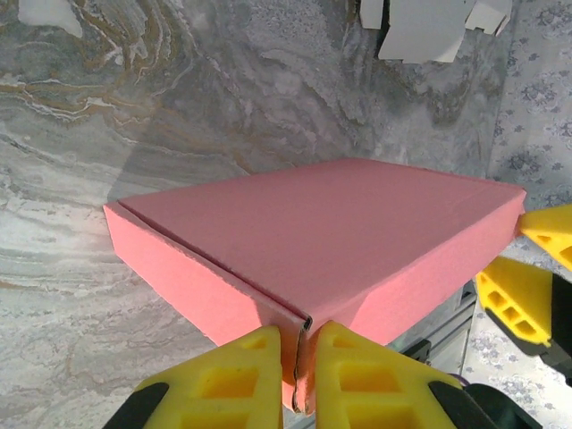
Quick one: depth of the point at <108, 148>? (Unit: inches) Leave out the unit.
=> 6.5
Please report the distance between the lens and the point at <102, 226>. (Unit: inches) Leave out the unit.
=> 6.7
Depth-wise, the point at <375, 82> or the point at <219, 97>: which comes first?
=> point at <219, 97>
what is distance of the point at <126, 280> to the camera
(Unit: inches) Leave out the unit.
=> 7.2
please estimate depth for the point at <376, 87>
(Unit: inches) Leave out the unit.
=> 11.9
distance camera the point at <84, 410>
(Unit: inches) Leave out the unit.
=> 7.1
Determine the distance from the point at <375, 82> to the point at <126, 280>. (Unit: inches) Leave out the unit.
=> 9.7
